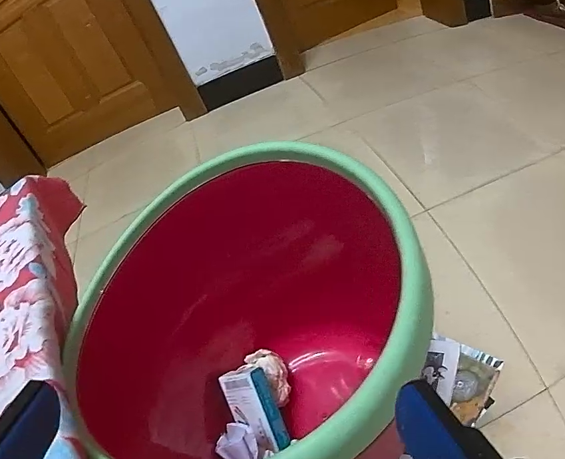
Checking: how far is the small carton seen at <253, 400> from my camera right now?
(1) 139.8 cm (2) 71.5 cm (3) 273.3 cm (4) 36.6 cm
(4) 36.6 cm
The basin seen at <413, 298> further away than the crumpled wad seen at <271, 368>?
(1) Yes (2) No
(2) No
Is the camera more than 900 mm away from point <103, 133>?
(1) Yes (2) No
(1) Yes
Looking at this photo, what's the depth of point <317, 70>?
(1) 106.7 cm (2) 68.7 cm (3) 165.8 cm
(3) 165.8 cm
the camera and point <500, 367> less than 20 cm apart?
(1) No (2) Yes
(1) No
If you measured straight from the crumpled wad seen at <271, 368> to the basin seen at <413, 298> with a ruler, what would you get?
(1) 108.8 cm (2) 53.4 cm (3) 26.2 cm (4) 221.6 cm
(3) 26.2 cm
